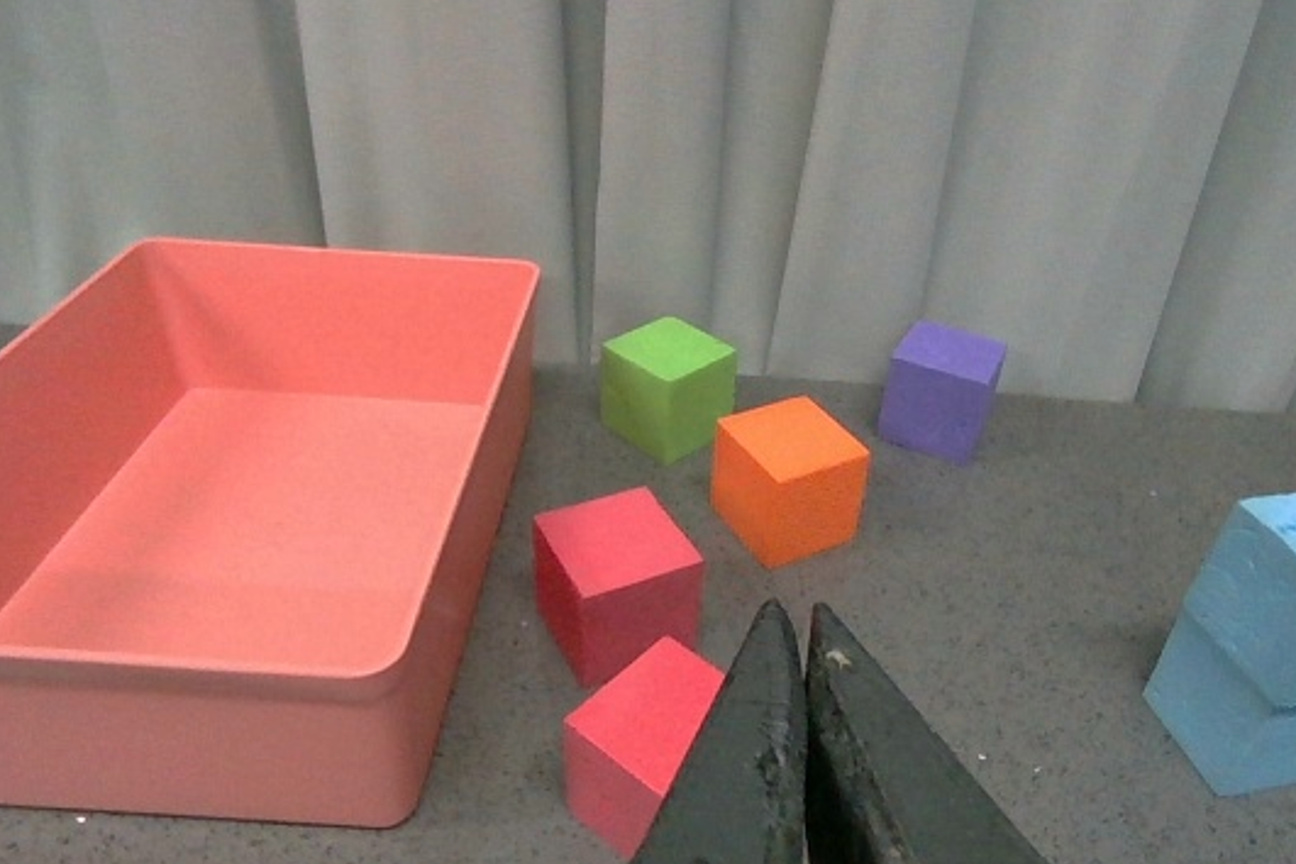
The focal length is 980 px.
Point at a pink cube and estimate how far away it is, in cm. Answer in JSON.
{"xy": [630, 733], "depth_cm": 35.6}
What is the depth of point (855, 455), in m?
0.512
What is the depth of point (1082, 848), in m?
0.394
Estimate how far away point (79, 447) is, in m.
0.519
